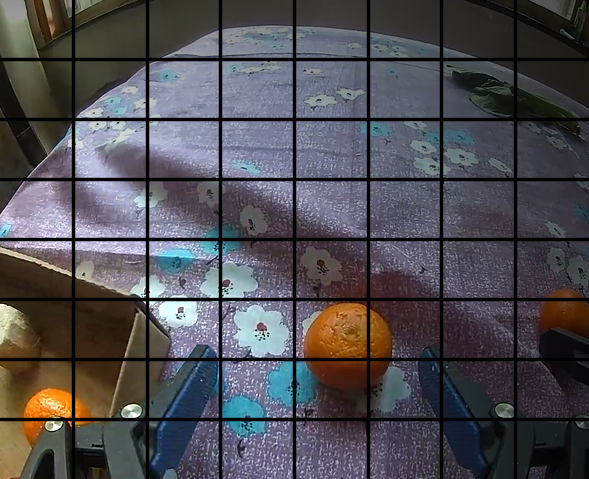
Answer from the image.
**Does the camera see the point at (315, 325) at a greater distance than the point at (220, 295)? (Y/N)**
N

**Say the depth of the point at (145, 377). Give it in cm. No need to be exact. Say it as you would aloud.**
Ten centimetres

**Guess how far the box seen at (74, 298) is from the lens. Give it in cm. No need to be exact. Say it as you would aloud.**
Twelve centimetres

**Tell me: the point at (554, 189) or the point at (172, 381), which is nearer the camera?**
The point at (172, 381)

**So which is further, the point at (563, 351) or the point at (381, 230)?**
The point at (381, 230)

